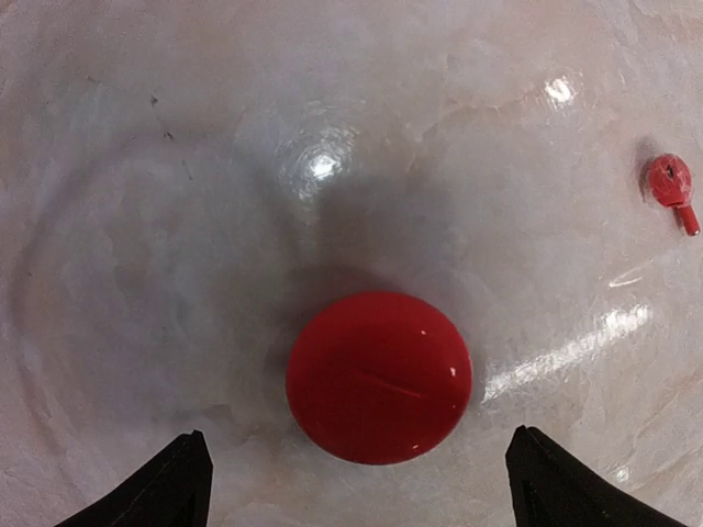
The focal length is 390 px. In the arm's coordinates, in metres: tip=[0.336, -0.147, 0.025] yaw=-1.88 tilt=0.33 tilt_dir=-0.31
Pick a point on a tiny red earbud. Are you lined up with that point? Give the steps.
Tiny red earbud: at (667, 172)
Going straight down, the gripper lands at: (357, 456)
Offset right in the picture ≈ 0.099 m
Offset up in the picture ≈ 0.076 m
Picture right, in the arm's axes = (cos(yaw), sin(yaw)) = (cos(-1.88), sin(-1.88)) = (-0.304, -0.953)
Picture up, in the arm's axes = (-sin(yaw), cos(yaw)) = (0.953, -0.304)
Move = offset right * picture right + offset up * picture up = 0.099 * (-0.304, -0.953) + 0.076 * (0.953, -0.304) = (0.042, -0.117) m
Goal = tip + move = (0.336, -0.147) + (0.042, -0.117) = (0.378, -0.264) m
Distance to move = sqrt(0.042^2 + (-0.117)^2) = 0.124 m
Lined up (within 0.02 m)? 0.124 >= 0.02, so no
